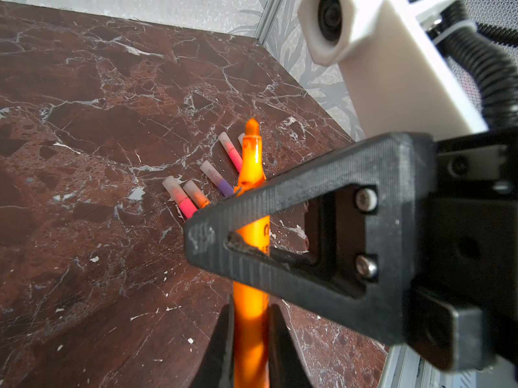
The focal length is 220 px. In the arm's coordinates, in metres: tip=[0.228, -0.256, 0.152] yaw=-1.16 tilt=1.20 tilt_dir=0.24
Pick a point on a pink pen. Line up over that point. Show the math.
Pink pen: pixel (224, 139)
Going straight down, the gripper lands at: (251, 319)
Error right in the image ≈ 0.009 m (measured in the arm's xy plane; from this camera angle, the point appears left of the landing spot)
Error up in the image ≈ 0.271 m
Image right, in the arm's axes = (cos(yaw), sin(yaw)) = (cos(-1.16), sin(-1.16)) = (0.399, -0.917)
Image up, in the arm's axes = (-sin(yaw), cos(yaw)) = (0.917, 0.399)
Move = error right × image right + error up × image up = 0.009 × (0.399, -0.917) + 0.271 × (0.917, 0.399) = (0.252, 0.100) m
Goal = tip + move = (0.228, -0.256) + (0.252, 0.100) = (0.480, -0.156) m
Distance to move = √(0.252² + 0.100²) = 0.271 m
Lined up already (within 0.02 m)? 0.271 ≥ 0.02, so no
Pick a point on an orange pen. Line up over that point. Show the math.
Orange pen: pixel (250, 298)
Going straight down, the gripper lands at: (251, 319)
Error right in the image ≈ -0.006 m
Error up in the image ≈ 0.004 m
Image right, in the arm's axes = (cos(yaw), sin(yaw)) = (cos(-1.16), sin(-1.16)) = (0.399, -0.917)
Image up, in the arm's axes = (-sin(yaw), cos(yaw)) = (0.917, 0.399)
Move = error right × image right + error up × image up = -0.006 × (0.399, -0.917) + 0.004 × (0.917, 0.399) = (0.001, 0.007) m
Goal = tip + move = (0.228, -0.256) + (0.001, 0.007) = (0.229, -0.249) m
Distance to move = √(0.001² + 0.007²) = 0.007 m
Lined up already (within 0.02 m)? 0.007 < 0.02, so yes
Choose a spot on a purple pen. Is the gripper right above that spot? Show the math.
Purple pen: pixel (213, 173)
Going straight down, the gripper lands at: (251, 319)
Error right in the image ≈ 0.000 m
Error up in the image ≈ 0.197 m
Image right, in the arm's axes = (cos(yaw), sin(yaw)) = (cos(-1.16), sin(-1.16)) = (0.399, -0.917)
Image up, in the arm's axes = (-sin(yaw), cos(yaw)) = (0.917, 0.399)
Move = error right × image right + error up × image up = 0.000 × (0.399, -0.917) + 0.197 × (0.917, 0.399) = (0.181, 0.079) m
Goal = tip + move = (0.228, -0.256) + (0.181, 0.079) = (0.409, -0.177) m
Distance to move = √(0.181² + 0.079²) = 0.197 m
Lined up (within 0.02 m)? 0.197 ≥ 0.02, so no
